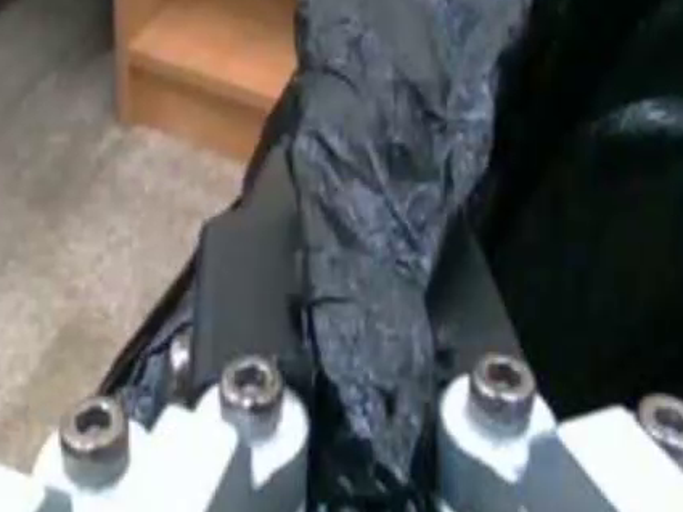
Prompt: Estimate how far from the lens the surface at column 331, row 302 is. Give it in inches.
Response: 3.9

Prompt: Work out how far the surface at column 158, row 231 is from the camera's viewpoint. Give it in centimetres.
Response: 65.5

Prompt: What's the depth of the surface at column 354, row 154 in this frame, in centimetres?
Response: 10.6

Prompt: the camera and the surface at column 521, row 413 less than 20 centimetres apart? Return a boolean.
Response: true

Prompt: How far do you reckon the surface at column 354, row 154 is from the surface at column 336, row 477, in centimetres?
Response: 3.2

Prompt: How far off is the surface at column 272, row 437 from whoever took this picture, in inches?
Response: 3.6

